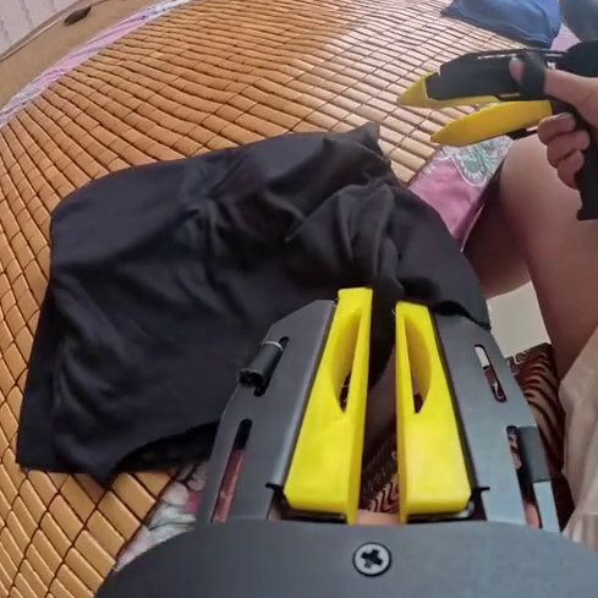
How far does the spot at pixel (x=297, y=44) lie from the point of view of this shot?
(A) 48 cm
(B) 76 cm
A
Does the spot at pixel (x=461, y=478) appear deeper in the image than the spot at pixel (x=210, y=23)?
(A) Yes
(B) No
B
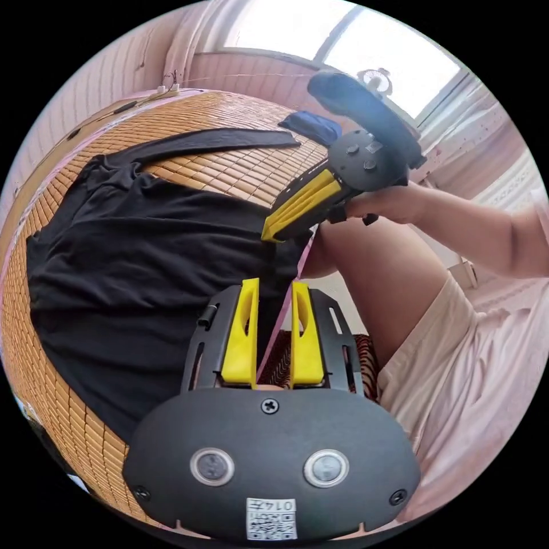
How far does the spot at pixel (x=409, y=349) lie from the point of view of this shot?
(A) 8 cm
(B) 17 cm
B
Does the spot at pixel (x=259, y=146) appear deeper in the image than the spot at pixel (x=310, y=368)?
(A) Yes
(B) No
A
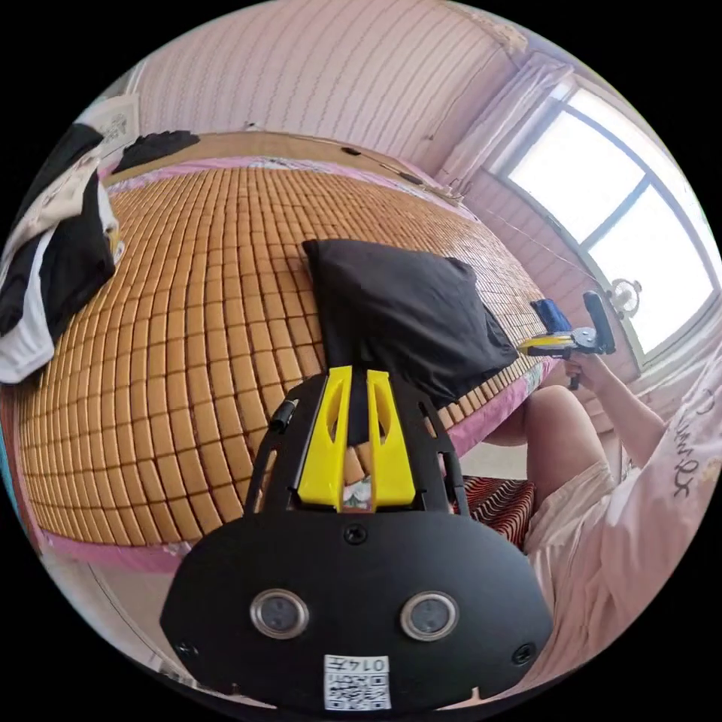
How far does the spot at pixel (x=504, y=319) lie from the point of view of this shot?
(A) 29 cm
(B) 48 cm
B
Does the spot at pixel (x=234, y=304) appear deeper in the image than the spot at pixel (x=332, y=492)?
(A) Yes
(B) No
A
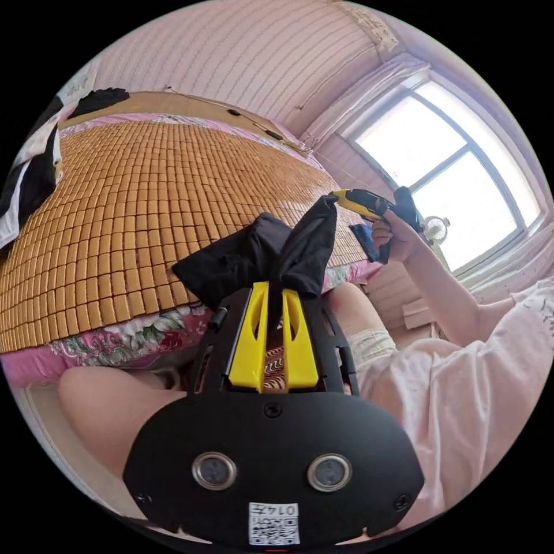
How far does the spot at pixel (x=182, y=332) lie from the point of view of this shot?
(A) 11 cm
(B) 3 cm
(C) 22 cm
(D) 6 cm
C
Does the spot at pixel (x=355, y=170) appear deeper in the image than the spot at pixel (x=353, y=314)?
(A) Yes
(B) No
A
